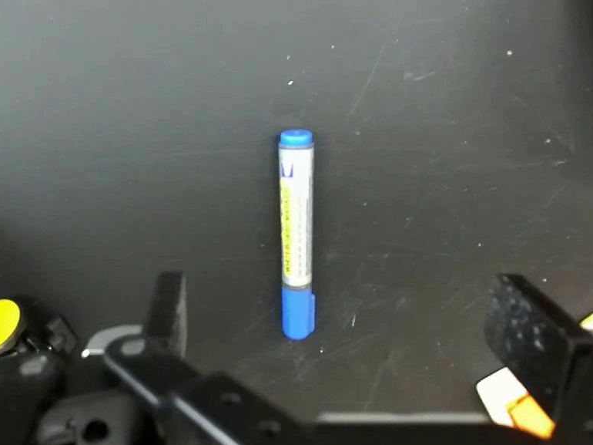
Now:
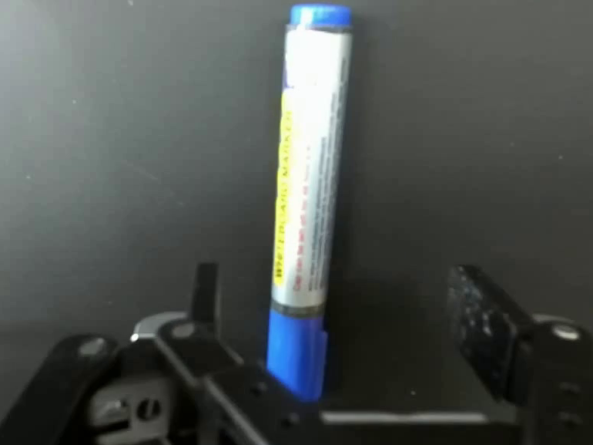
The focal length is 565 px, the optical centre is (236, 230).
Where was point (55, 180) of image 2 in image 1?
out of view
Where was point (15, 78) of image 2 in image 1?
out of view
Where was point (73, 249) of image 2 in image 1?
out of view
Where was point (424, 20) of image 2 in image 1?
out of view
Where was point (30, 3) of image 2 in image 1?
out of view
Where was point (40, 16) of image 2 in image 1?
out of view
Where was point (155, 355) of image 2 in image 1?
on the gripper
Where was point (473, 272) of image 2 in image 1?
on the gripper
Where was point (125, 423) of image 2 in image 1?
on the gripper
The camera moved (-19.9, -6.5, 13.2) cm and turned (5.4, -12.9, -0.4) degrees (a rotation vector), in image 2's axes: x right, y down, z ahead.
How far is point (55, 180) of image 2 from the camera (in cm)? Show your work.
Same point in image 1: out of view, so can't triangulate
Depth by eye ≈ 19.6 cm
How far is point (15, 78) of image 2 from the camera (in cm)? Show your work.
Same point in image 1: out of view, so can't triangulate
Depth by eye ≈ 18.7 cm
